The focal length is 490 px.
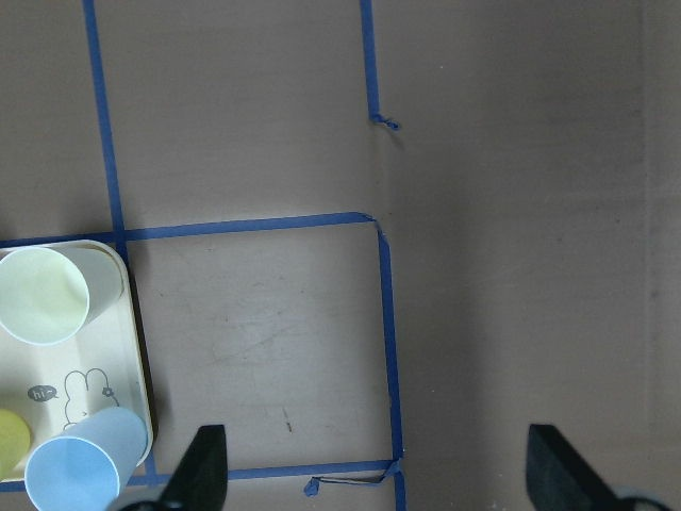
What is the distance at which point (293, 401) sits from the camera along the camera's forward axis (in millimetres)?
469

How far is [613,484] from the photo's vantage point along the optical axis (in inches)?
18.77

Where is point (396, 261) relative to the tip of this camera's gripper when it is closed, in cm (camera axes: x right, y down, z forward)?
(3.6, -5.4, 29.1)

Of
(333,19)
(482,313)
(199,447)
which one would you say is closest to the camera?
(199,447)

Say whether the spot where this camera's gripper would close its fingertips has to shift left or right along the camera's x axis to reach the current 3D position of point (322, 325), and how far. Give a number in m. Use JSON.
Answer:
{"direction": "left", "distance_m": 0.031}

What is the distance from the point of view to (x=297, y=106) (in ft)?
1.43

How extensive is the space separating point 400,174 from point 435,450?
0.27m

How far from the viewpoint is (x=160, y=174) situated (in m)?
0.45

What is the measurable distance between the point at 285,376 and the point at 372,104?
26.1cm

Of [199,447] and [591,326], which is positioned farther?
[591,326]

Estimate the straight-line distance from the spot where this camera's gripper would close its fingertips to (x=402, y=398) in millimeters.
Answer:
319

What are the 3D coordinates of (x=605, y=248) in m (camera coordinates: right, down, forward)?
(0.239, -0.008, 0.448)

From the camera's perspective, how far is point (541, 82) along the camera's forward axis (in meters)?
0.43

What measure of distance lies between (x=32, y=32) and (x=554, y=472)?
51.3 cm

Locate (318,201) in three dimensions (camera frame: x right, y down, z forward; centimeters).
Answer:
(-2.2, -5.0, 44.6)

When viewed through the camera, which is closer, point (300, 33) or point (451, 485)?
point (300, 33)

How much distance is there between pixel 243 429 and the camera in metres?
0.47

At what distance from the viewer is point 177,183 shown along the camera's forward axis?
445 mm

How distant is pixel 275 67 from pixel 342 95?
0.06 m

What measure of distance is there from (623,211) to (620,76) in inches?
4.65

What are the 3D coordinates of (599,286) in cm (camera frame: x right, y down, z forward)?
(23.5, 2.7, 45.3)

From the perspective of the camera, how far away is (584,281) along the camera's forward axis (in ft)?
1.48

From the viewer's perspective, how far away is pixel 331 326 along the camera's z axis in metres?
0.46

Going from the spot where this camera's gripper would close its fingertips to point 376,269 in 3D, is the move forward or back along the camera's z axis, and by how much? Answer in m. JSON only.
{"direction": "forward", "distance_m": 0.293}

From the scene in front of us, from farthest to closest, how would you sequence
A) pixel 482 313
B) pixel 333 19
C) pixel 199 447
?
pixel 482 313 > pixel 333 19 > pixel 199 447

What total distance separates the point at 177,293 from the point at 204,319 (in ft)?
0.12
